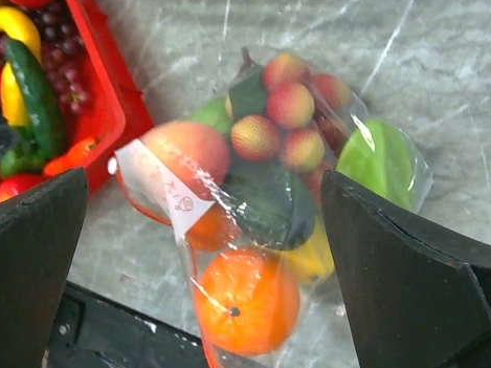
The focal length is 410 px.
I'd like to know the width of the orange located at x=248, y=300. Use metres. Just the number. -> 0.074
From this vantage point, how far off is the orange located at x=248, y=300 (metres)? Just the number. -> 0.280
